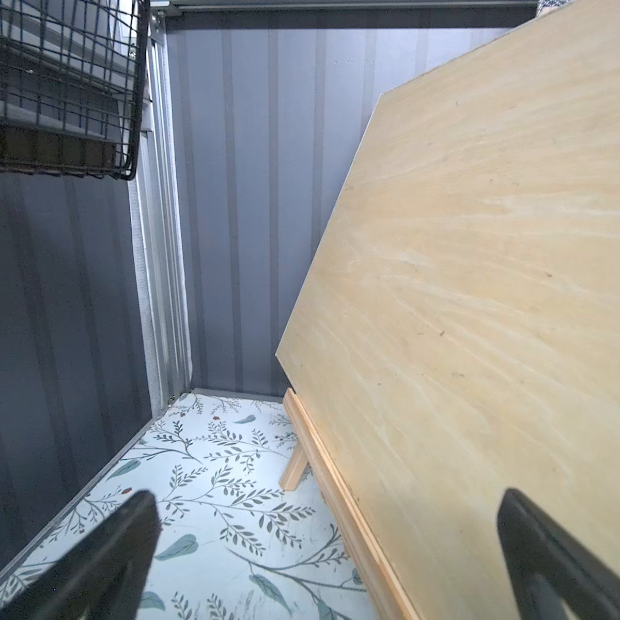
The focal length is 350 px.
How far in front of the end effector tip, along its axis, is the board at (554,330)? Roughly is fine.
roughly 6 cm
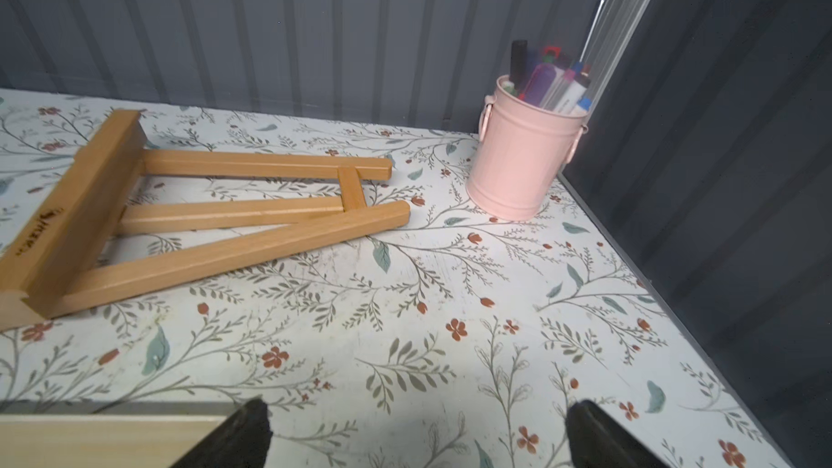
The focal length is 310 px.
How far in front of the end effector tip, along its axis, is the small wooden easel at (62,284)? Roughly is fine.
roughly 9 cm
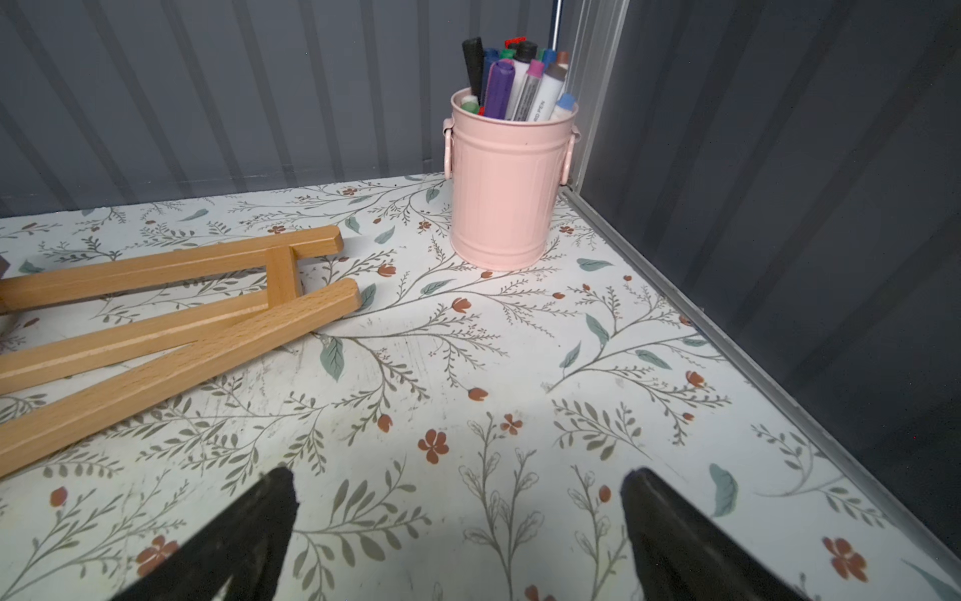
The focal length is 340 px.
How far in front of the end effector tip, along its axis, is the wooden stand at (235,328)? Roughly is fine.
roughly 11 cm
